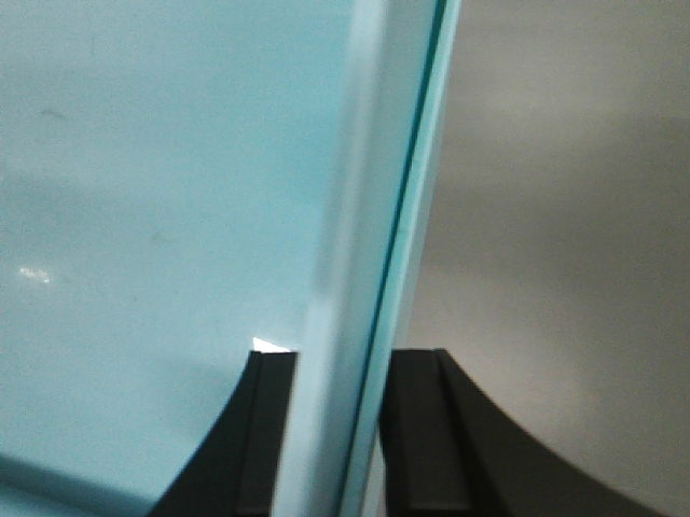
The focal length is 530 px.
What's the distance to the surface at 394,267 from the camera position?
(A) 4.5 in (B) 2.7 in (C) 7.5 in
(A) 4.5 in
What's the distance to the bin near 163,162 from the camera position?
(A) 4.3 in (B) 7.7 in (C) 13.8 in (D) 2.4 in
(B) 7.7 in
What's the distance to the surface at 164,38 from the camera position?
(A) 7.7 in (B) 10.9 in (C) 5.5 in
(A) 7.7 in
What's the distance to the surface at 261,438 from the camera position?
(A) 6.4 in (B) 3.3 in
(B) 3.3 in
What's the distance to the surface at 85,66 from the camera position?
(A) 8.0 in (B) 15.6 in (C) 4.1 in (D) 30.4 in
(A) 8.0 in
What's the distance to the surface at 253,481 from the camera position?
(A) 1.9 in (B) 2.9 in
(B) 2.9 in
